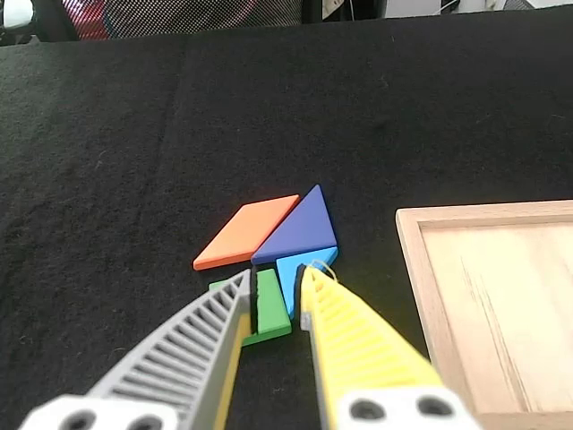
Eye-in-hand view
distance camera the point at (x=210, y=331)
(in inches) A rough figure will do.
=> 4
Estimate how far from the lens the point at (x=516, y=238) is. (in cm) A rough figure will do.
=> 22
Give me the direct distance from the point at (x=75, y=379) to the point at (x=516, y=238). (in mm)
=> 234
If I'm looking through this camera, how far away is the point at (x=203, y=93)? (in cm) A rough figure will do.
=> 33
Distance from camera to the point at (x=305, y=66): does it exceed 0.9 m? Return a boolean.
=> False
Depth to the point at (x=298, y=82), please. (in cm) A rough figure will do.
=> 33
